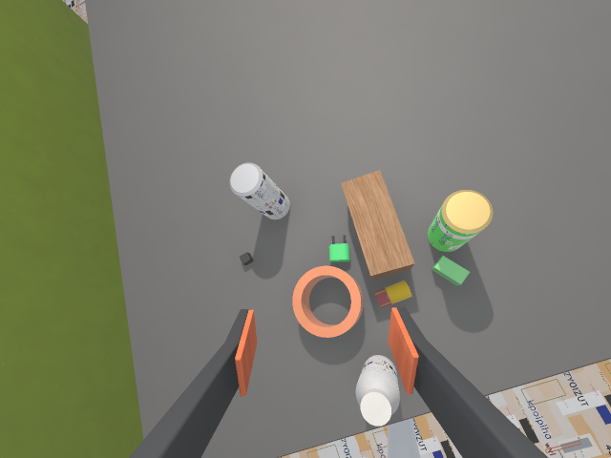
> From where the camera sits, does the block at pixel 377,225 lie nearer than the point at 245,293?
Yep.
> For the log: distance between the block at pixel 377,225 and the plug at pixel 339,251, in mm? Roughly is fine.
87 millimeters.
> Quick one: depth of the battery at pixel 392,294, in mm? Roughly is fine.
431 millimeters.
